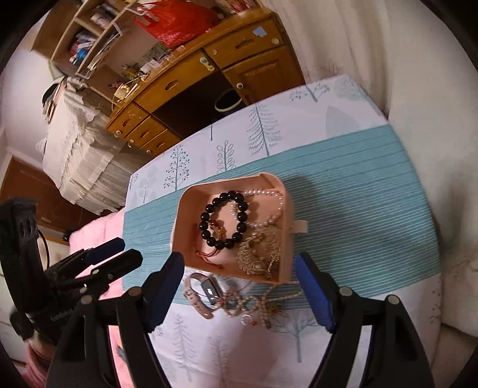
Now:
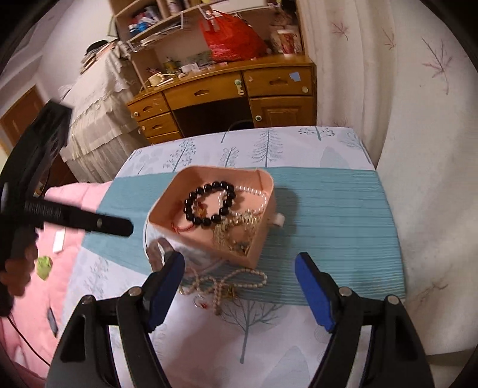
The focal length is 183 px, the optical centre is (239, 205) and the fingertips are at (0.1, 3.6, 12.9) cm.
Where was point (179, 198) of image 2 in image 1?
[193, 221]
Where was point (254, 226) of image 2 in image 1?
[278, 236]
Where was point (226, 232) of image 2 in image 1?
[251, 248]
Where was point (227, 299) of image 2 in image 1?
[273, 313]
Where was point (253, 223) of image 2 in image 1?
[275, 233]
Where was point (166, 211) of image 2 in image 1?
[185, 239]
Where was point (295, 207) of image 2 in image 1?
[315, 199]
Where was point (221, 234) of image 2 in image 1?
[246, 253]
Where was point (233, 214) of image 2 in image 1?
[252, 226]
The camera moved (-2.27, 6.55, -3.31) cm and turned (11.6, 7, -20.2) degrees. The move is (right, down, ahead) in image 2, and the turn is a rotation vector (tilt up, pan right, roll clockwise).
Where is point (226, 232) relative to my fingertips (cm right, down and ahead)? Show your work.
Same point in image 1: (251, 248)
Lens distortion: small
Corrected for the turn = (251, 248) rotated by (-11.6, -7, 20.2) degrees = (205, 287)
Disparity in y = 287 - 232 = 55 px
Pixels from centre = 287 - 205 = 82 px
Depth = (focal length * move down - pixels from centre * move ahead) / disparity = (183 * 6.55 - 82 * (-3.31)) / 55 = (1198.65 - (-271.42)) / 55 = 1470.07 / 55 = 26.7 cm
Right of the camera = (x - centre x) * depth / focal length = (226 - 239) * 26.7 / 183 = -1.9 cm
Down from the camera = (y - centre y) * depth / focal length = (232 - 205) * 26.7 / 183 = 3.9 cm
From the fingertips = (right, down, depth) - fingertips = (-1.9, 3.9, 26.7) - (0.1, 3.6, 12.9) = (-2.0, 0.3, 13.8) cm
Is that point where the fingertips would close? no
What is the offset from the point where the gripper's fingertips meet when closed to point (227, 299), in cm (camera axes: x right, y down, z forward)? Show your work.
Same point in image 1: (273, 313)
Lens distortion: too large to triangulate
Depth by eye: about 21.2 cm
Right of the camera: about -1.6 cm
Down from the camera: about 12.1 cm
From the fingertips = (right, down, depth) - fingertips = (-1.6, 12.1, 21.2) - (0.1, 3.6, 12.9) = (-1.7, 8.5, 8.3) cm
Is that point where the fingertips would close? no
